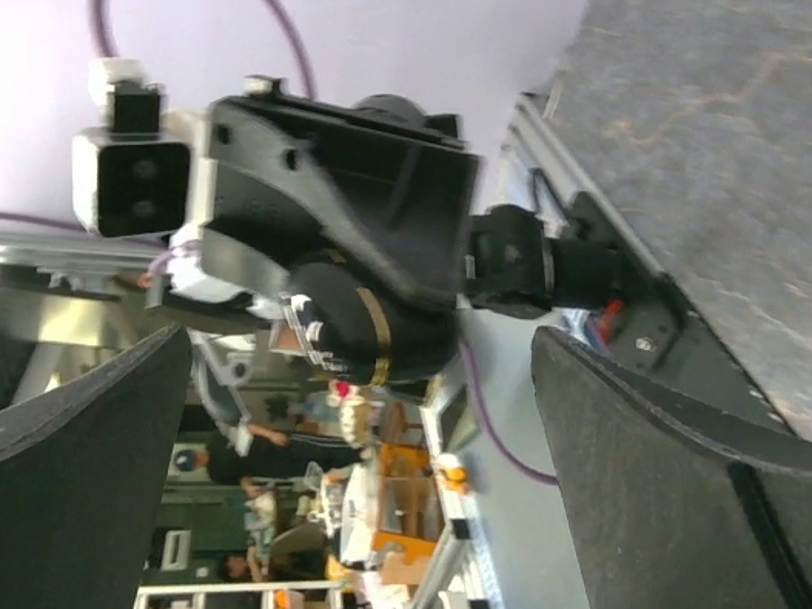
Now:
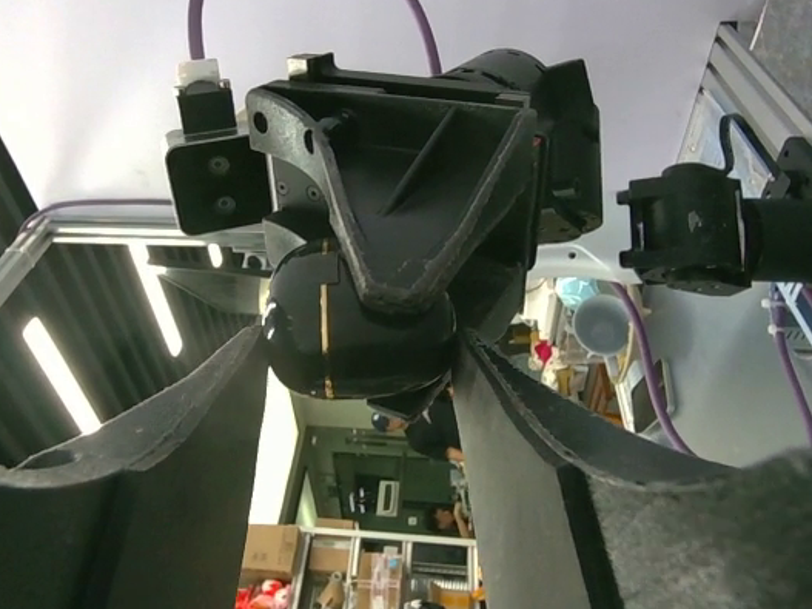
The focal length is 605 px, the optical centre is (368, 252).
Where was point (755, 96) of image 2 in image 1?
[550, 155]
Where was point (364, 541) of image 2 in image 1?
[151, 599]
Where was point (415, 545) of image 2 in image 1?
[208, 596]
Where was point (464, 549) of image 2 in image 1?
[258, 595]
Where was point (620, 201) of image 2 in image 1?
hidden
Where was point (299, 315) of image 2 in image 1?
moved
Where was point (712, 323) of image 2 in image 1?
[512, 347]
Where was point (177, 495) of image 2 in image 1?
on the gripper
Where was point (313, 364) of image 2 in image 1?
moved
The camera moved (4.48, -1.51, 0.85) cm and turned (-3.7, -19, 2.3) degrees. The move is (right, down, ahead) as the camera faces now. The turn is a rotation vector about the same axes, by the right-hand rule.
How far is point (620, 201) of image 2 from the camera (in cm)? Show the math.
Match in image 1: hidden, so can't triangulate
Estimated depth ≈ 44.8 cm
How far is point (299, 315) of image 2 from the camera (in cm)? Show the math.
Match in image 1: it moved, so can't triangulate
Estimated depth ≈ 13.3 cm
